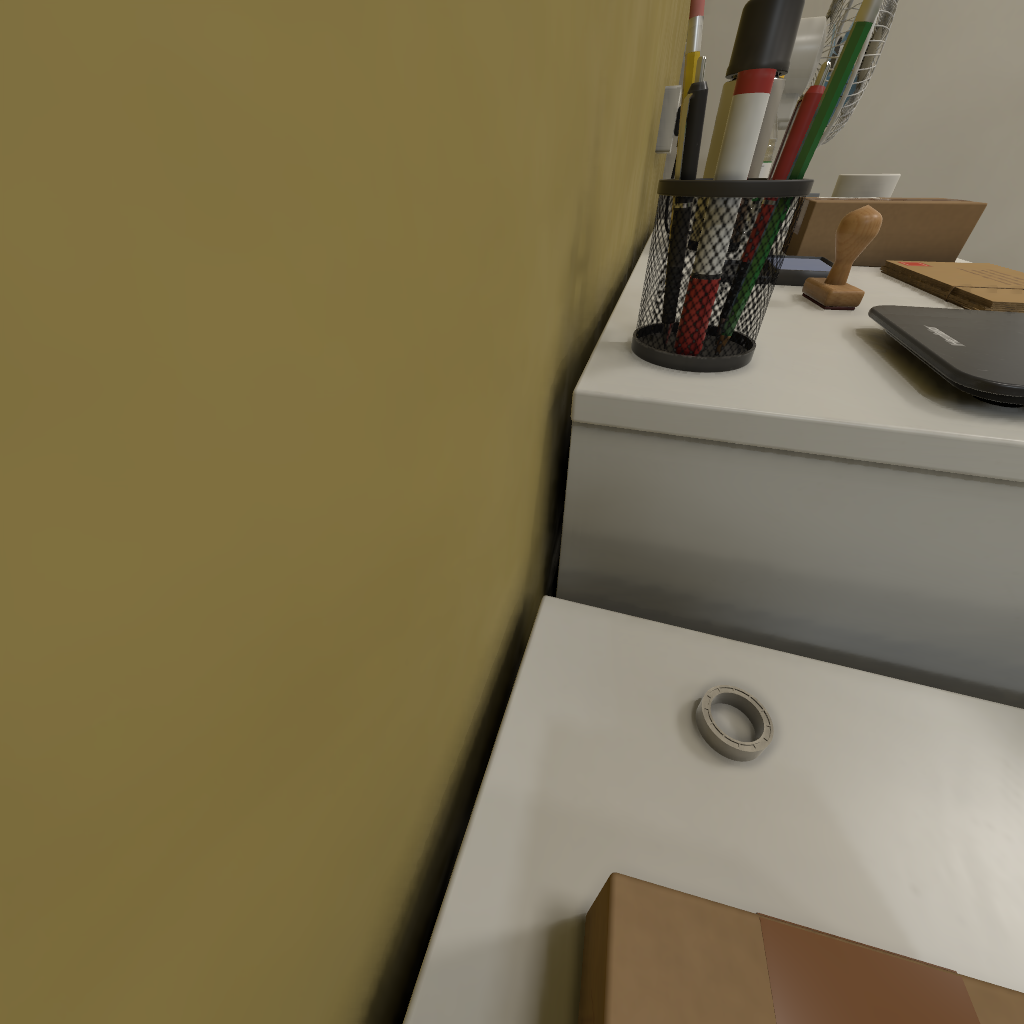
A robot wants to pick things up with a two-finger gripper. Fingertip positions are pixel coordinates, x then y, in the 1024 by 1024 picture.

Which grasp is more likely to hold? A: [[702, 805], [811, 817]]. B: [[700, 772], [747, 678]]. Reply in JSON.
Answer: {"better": "B", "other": "misses"}

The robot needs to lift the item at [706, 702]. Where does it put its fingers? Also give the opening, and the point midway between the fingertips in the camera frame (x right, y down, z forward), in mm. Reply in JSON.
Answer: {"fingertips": [[682, 687], [786, 769]], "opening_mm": 57, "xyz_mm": [116, 113, 223]}

